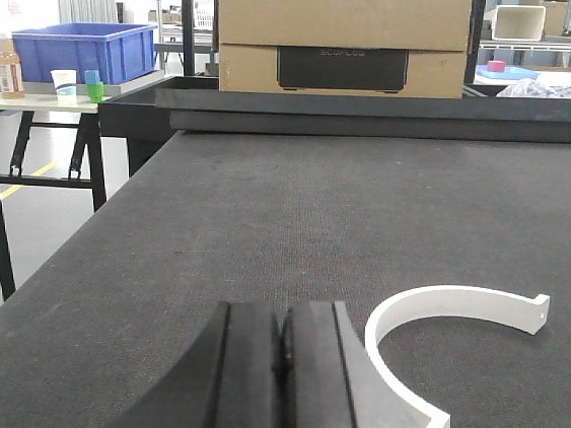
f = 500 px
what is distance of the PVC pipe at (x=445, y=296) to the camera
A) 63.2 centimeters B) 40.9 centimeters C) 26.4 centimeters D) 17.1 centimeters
B
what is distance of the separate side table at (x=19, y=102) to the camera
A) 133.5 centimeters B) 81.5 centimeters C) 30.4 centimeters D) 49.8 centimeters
A
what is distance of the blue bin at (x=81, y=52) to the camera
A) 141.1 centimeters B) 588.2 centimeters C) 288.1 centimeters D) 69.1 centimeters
A
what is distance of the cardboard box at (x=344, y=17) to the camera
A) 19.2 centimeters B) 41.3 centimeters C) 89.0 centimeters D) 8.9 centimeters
C
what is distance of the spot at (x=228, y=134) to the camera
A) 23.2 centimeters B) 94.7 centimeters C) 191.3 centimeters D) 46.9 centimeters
B
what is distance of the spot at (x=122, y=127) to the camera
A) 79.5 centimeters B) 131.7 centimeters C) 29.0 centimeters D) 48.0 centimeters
B
